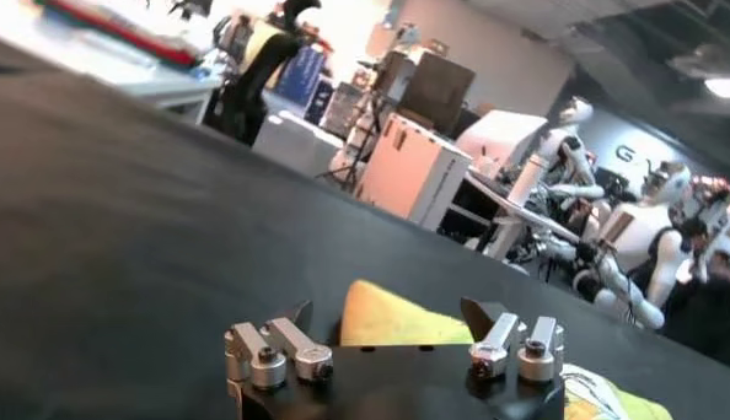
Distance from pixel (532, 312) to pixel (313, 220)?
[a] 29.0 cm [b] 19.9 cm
a
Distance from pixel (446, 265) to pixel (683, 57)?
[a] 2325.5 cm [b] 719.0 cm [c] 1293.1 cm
b
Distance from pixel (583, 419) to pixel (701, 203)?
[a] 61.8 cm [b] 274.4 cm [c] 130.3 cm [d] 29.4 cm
b
